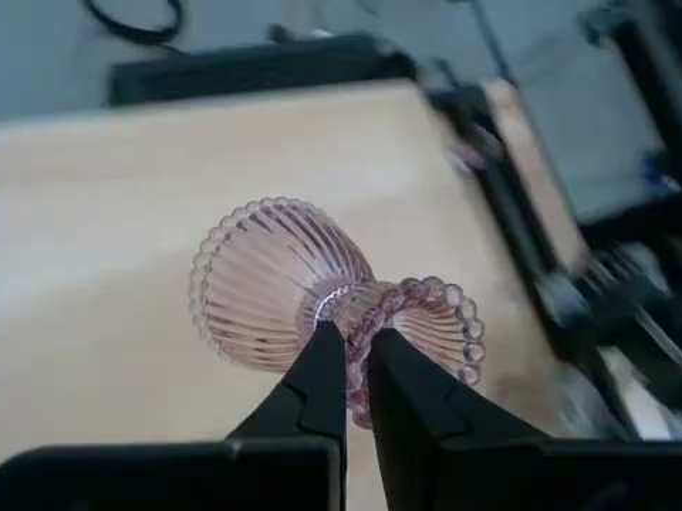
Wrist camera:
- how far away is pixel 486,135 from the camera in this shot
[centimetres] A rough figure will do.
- 65 centimetres.
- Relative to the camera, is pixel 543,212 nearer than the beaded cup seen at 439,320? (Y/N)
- N.
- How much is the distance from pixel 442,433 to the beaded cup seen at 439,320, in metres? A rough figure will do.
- 0.07 metres.
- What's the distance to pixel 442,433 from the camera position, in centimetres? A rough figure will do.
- 6 centimetres.
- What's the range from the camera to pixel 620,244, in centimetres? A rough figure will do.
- 79 centimetres.
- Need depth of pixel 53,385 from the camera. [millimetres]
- 201 millimetres.
